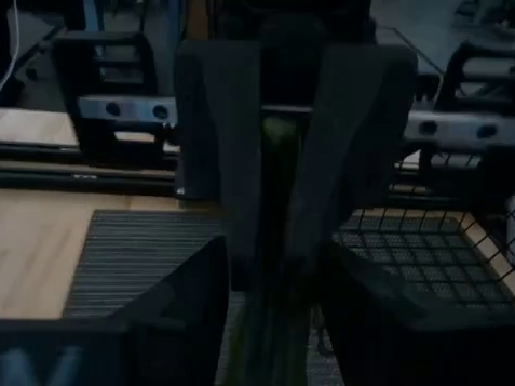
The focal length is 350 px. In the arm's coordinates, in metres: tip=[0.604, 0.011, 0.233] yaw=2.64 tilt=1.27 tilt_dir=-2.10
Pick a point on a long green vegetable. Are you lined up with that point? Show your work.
Long green vegetable: at (274, 279)
Going straight down, the gripper lands: below the picture
Error right in the picture ≈ -0.003 m
Error up in the picture ≈ -0.014 m (measured parallel to the ground, though from here the point appears above the landing spot)
Picture right, in the arm's axes = (cos(yaw), sin(yaw)) = (cos(2.64), sin(2.64)) = (-0.877, 0.481)
Picture up, in the arm's axes = (-sin(yaw), cos(yaw)) = (-0.481, -0.877)
Move = error right × picture right + error up × picture up = -0.003 × (-0.877, 0.481) + (-0.014) × (-0.481, -0.877) = (0.009, 0.011) m
Goal = tip + move = (0.604, 0.011) + (0.009, 0.011) = (0.613, 0.022) m
Distance to move = √(0.009² + 0.011²) = 0.014 m
Lined up (within 0.02 m)? 0.014 < 0.02, so yes
